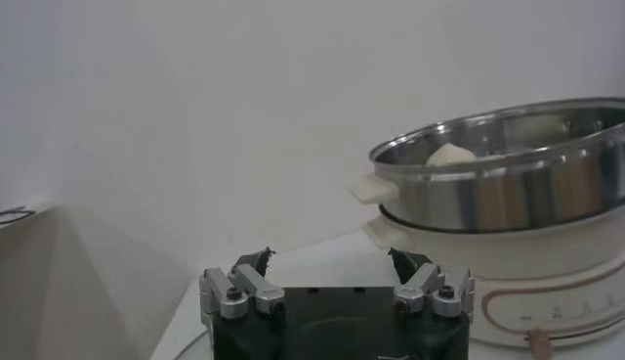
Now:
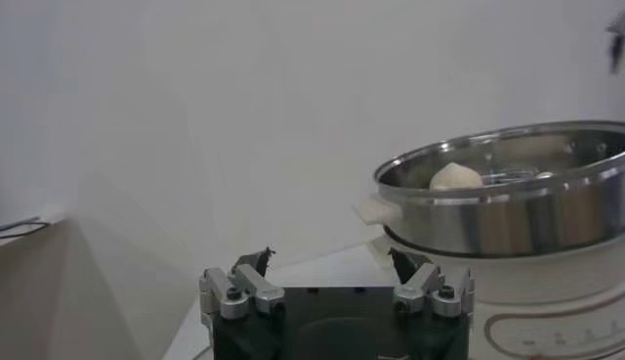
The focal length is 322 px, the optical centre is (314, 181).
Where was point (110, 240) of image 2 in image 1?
[102, 229]
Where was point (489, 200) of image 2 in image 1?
[486, 174]
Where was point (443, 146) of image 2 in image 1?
[440, 128]
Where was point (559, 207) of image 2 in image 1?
[556, 180]
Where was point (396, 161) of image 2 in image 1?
[393, 143]
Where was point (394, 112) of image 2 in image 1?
[388, 97]
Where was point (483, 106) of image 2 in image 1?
[478, 90]
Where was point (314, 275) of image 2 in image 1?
[310, 262]
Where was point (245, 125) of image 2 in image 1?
[238, 111]
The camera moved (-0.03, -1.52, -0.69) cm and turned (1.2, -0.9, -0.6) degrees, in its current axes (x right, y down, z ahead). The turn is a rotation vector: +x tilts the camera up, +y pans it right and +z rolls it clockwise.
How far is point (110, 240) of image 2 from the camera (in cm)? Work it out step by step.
Same point in image 1: (102, 229)
Lens distortion: small
Without the rotation = (102, 229) rotated by (-1.2, 0.9, 0.6) degrees = (108, 233)
Parallax in y = 233 - 240 = -7 px, too small to triangulate
Depth by eye ~ 70.9 cm
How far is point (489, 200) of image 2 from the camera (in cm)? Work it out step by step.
Same point in image 1: (486, 174)
Lens distortion: small
Without the rotation = (486, 174) rotated by (-1.2, 0.9, 0.6) degrees = (493, 183)
Parallax in y = 183 - 200 = -17 px
Pixels from centre = 183 - 181 = 2 px
Depth = (focal length * move down - pixels from centre * move ahead) / parallax = (322 * (-1.52) - 2 * (-0.69)) / (-17) = (-489.44 - (-1.38)) / (-17) = -488.06 / (-17) = 28.7 cm
